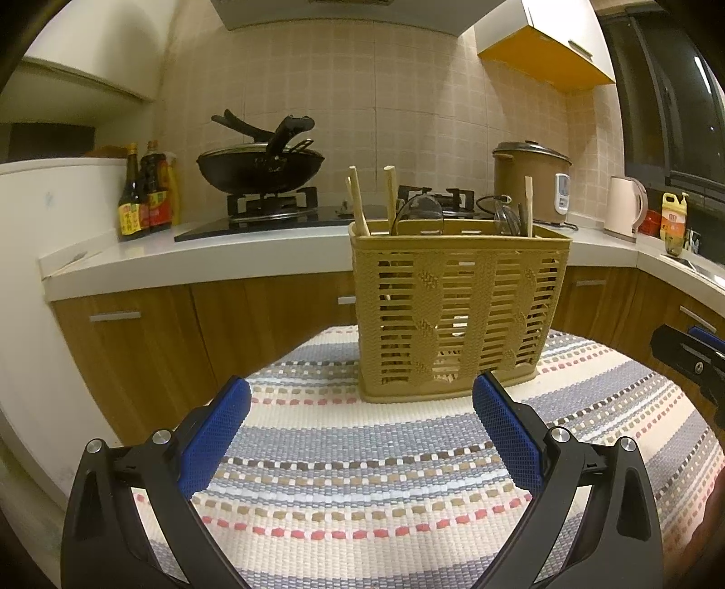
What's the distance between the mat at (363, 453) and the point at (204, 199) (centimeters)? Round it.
94

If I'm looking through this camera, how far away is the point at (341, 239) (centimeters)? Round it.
35

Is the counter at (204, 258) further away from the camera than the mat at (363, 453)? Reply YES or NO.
YES

